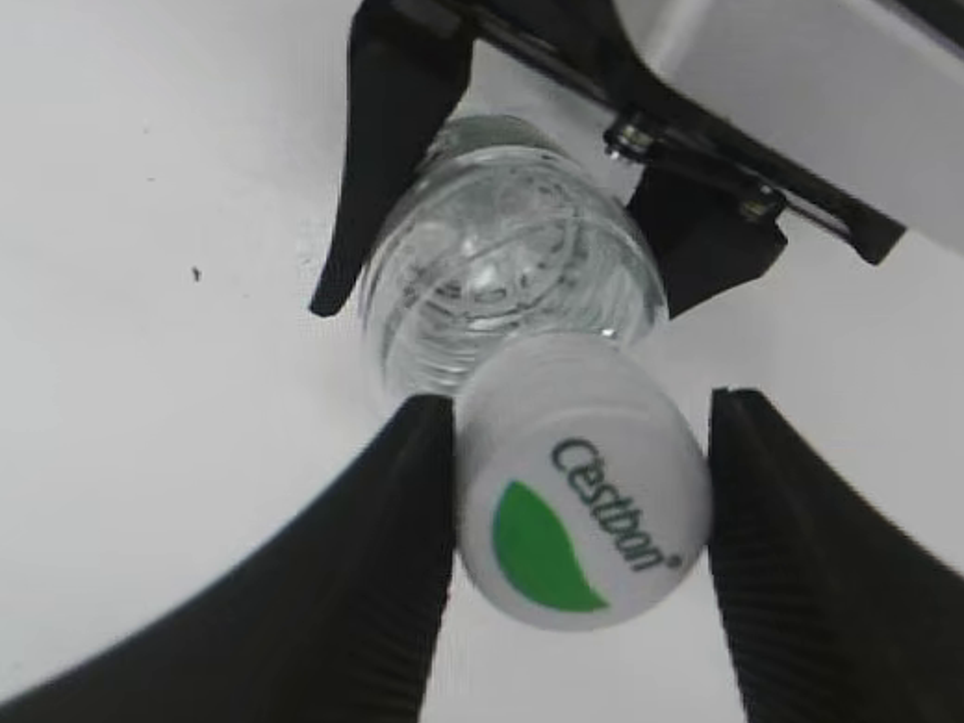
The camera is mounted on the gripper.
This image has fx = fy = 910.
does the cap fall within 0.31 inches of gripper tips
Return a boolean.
False
